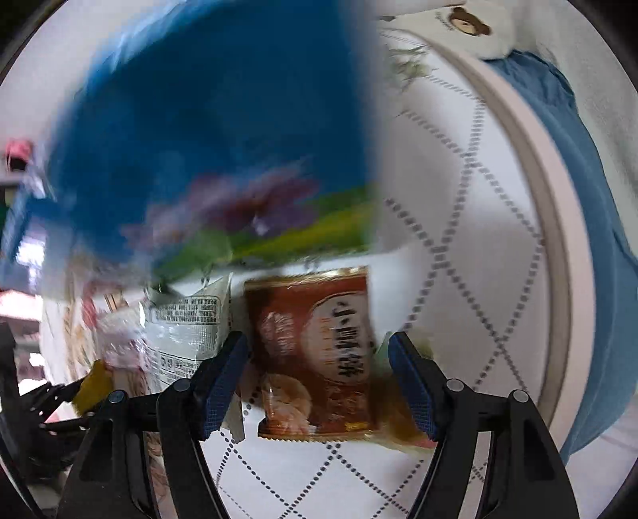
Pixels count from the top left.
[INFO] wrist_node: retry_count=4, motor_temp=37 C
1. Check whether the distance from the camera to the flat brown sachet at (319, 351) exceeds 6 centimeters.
yes
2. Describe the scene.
A black two-jawed gripper reaches over a white surface with a dotted diamond pattern, where several shiny packets lie. A brown packet sits between the jaws, and a blurry blue package with a purple and green picture fills much of the upper left. Blue and white fabric lies off to the right.
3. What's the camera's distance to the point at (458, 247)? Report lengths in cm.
roughly 10.4 centimeters
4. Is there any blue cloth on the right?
Yes, a blue cloth is bunched up along the right side.
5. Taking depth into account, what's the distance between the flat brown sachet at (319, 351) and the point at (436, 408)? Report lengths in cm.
roughly 5.6 centimeters
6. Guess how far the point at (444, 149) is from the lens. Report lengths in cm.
roughly 11.0 centimeters
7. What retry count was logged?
The logged retry count was 4.
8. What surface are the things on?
They are on a rounded white surface with a pattern of grey dotted crossing lines.
